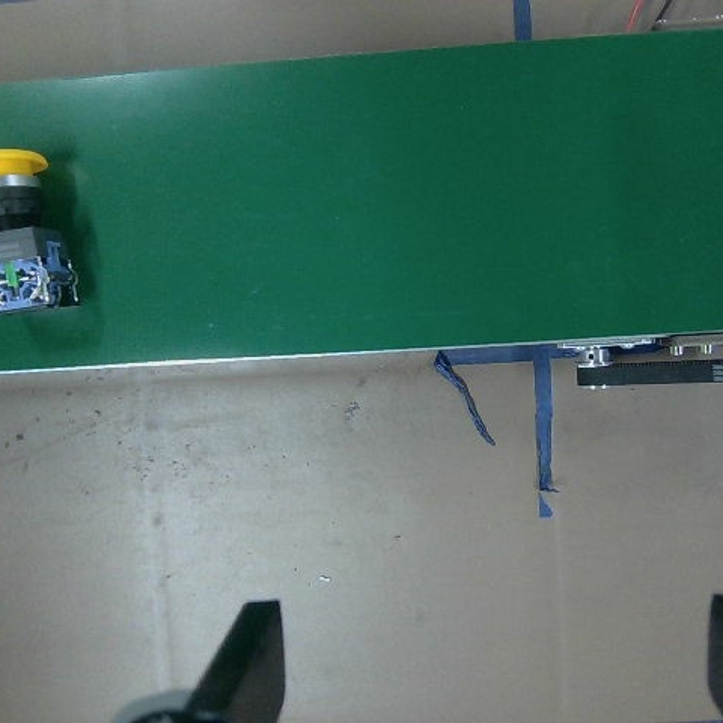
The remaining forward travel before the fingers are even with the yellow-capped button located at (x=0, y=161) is 7.8 in.
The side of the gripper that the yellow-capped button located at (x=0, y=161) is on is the left.
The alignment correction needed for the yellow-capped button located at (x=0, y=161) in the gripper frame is 9.0 in left and 5.3 in up.
